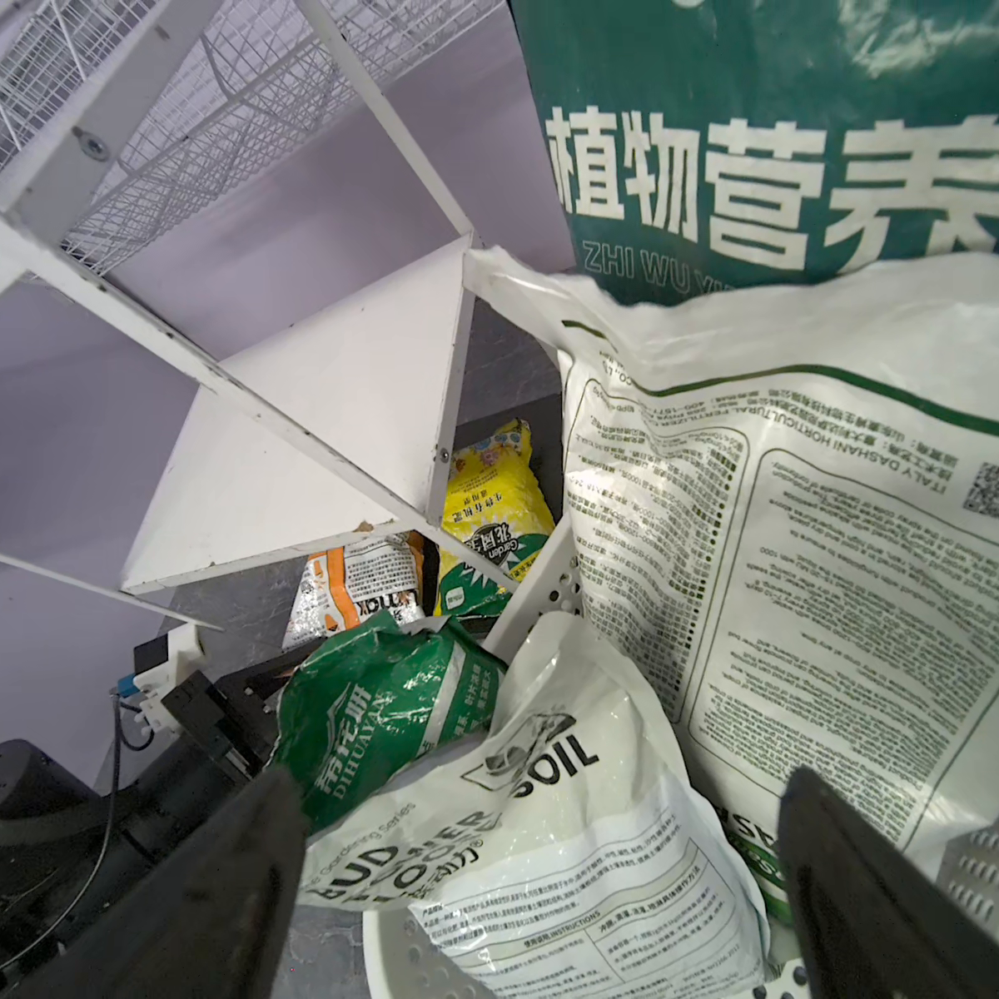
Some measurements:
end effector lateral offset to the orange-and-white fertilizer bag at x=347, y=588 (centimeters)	14.1 to the left
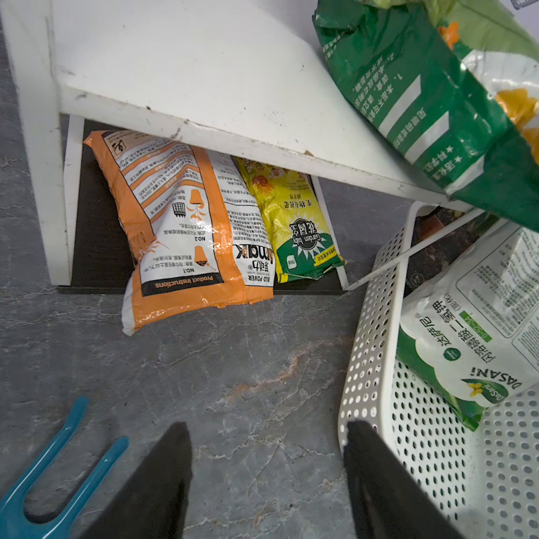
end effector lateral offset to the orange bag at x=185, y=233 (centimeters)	5.8 to the left
